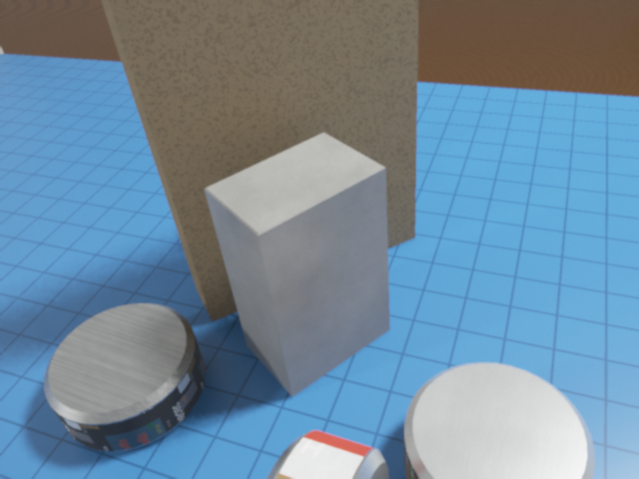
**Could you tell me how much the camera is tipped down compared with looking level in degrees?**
40

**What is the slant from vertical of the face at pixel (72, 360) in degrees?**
90

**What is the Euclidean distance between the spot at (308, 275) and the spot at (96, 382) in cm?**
13

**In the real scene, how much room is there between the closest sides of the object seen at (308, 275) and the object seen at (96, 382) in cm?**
3

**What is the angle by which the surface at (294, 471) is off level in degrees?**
11

